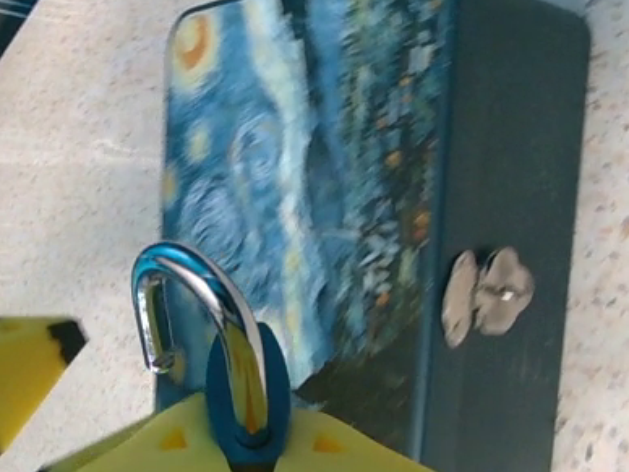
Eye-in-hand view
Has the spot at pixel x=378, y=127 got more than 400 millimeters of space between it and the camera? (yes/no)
No
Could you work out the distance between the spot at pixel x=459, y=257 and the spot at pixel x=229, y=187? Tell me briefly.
Roughly 85 millimeters.
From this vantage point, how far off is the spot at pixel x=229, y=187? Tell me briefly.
Depth: 213 millimeters.
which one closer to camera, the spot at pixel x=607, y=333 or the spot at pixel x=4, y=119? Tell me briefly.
the spot at pixel x=607, y=333
